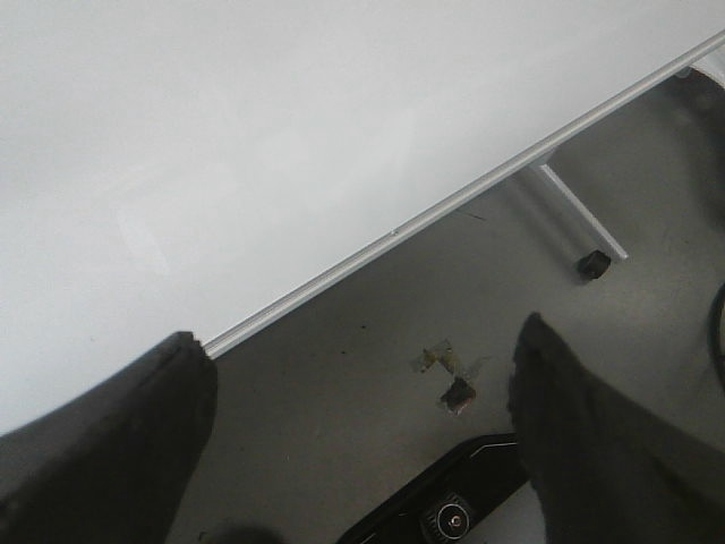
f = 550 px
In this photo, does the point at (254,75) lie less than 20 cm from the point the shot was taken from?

no

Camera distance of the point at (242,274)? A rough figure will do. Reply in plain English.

Approximately 42 cm.

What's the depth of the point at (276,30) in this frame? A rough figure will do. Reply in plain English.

It's 35 cm away.

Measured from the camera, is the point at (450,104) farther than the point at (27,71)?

yes

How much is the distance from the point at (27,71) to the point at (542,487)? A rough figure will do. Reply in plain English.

30 cm or so.

